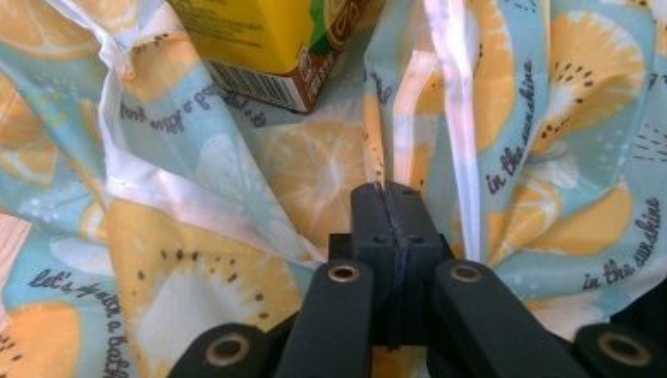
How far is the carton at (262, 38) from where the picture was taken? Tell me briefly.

Close to 0.105 m.

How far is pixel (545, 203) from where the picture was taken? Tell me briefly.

Close to 0.102 m.

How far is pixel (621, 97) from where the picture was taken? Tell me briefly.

Close to 0.097 m.

